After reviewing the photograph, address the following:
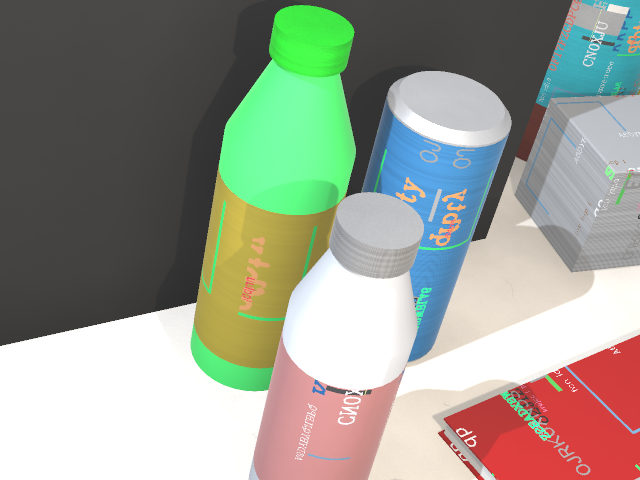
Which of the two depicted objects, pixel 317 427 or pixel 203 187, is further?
pixel 203 187

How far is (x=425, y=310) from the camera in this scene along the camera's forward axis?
1.645ft

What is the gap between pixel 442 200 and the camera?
0.459 meters

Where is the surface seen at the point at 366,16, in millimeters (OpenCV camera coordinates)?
(20, -94, 468)

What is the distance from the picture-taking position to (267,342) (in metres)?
0.477

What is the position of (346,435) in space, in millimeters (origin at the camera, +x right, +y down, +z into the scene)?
(10, 71, 405)

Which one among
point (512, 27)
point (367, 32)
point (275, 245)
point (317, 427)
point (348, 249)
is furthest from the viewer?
point (512, 27)

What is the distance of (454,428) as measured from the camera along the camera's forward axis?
19.17 inches

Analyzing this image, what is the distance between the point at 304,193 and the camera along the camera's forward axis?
427 mm

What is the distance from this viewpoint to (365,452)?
419mm

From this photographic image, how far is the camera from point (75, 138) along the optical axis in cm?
43.6

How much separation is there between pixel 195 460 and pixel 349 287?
0.430 feet

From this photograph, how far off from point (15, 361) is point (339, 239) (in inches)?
7.43

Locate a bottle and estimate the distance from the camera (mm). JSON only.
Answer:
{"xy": [274, 196], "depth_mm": 427}

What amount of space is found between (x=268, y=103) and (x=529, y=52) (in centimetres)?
17.2

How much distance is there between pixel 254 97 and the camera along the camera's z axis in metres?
0.423
